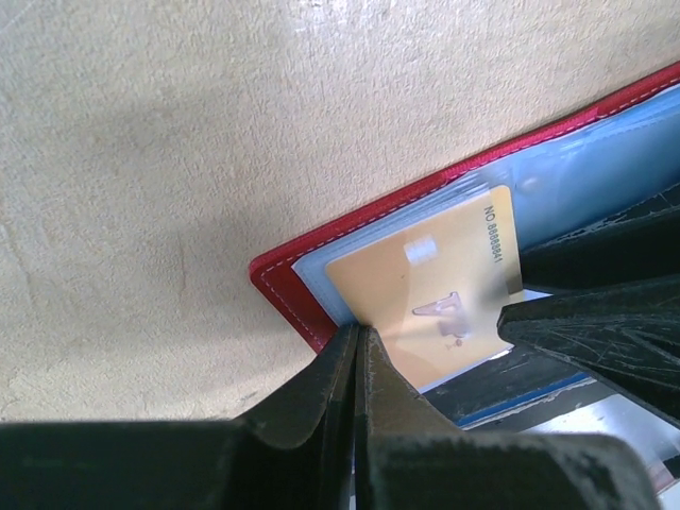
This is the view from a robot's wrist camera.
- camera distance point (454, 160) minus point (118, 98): 3.1 cm
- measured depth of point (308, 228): 12.0 cm
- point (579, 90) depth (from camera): 11.1 cm
